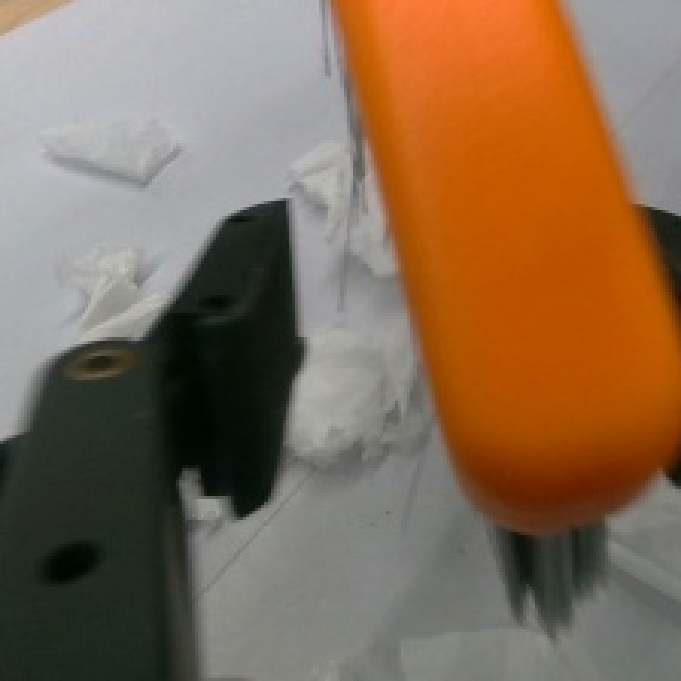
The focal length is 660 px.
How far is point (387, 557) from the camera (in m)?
0.167
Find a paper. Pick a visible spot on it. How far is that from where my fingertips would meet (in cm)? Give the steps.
Where the fingertips would meet: at (439, 287), depth ≈ 10.8 cm
Paper: at (126, 150), depth ≈ 26.8 cm
Ahead = object depth - fingertip depth = 26.8 - 10.8 = 16.0 cm
Right of the fingertips ≈ -12.1 cm
Down from the fingertips ≈ -6.3 cm
Straight-line distance = sqrt(ahead^2 + right^2 + down^2) = sqrt(16.0^2 + (-12.1)^2 + (-6.3)^2) = 21.0 cm
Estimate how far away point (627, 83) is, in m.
0.289
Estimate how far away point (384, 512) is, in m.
0.174
